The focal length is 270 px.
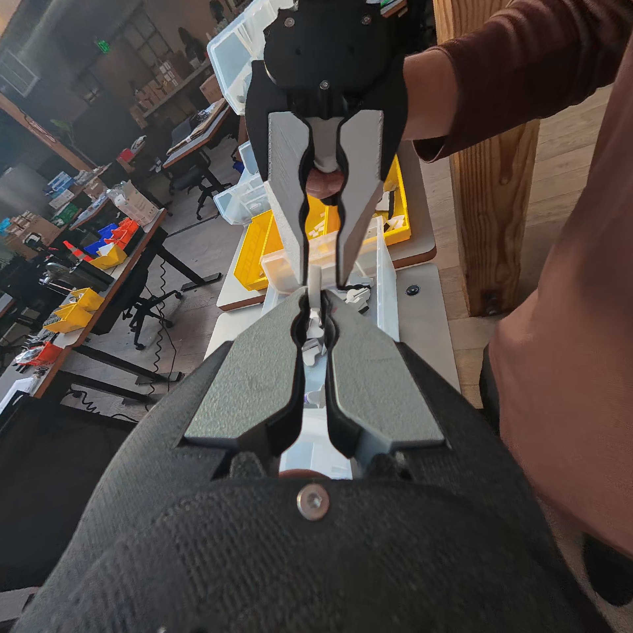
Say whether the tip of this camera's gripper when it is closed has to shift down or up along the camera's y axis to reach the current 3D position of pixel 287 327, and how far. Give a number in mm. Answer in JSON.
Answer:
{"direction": "down", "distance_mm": 19}

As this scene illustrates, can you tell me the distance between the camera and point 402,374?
0.082 m

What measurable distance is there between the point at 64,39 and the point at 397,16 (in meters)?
5.687

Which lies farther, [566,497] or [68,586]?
[566,497]

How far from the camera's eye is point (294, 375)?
0.267 feet

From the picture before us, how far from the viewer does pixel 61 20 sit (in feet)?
13.608

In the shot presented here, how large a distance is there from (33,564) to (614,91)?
4.703ft

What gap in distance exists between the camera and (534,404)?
321mm

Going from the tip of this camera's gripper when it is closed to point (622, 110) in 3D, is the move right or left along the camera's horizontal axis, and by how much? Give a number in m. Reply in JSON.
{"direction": "right", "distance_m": 0.208}

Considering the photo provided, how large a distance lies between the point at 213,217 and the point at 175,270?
2.936 ft

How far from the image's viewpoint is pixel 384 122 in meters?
0.150

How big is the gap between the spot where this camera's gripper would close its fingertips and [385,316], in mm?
354

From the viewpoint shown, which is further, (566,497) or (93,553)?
(566,497)

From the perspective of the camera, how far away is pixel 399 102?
0.490 ft

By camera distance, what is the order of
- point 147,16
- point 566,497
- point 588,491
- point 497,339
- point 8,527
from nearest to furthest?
point 588,491, point 566,497, point 497,339, point 8,527, point 147,16

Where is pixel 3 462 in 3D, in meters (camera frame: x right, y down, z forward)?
(-0.862, 0.402, 0.731)

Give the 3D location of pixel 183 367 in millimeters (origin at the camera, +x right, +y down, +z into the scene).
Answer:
(-1064, 405, 2124)

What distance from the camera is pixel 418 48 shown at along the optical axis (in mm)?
2422

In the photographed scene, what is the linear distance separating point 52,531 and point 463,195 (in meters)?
1.555

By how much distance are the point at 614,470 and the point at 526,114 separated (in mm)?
342

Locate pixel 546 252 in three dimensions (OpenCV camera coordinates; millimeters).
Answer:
(1091, -306, 1260)

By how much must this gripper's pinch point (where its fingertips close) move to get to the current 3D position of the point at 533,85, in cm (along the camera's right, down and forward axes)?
(20.2, -20.0, 9.5)

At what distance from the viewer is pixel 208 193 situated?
3.632m

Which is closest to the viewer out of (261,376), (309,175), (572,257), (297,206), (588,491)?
(261,376)

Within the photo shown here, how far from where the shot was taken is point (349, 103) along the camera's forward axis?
154 millimetres

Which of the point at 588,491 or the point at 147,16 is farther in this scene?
the point at 147,16

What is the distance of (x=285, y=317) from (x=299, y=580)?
0.078 metres
